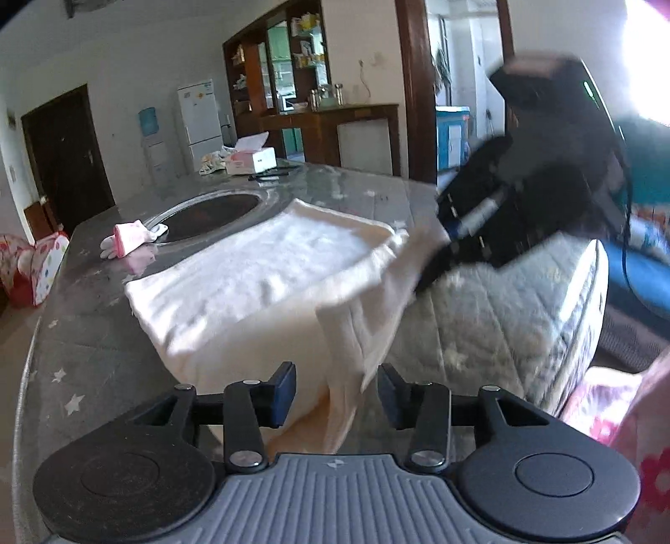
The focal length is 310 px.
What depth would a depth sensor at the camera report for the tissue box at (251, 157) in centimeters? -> 72.8 cm
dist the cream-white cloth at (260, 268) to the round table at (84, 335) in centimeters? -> 23.3 cm
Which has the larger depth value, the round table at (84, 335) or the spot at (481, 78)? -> The spot at (481, 78)
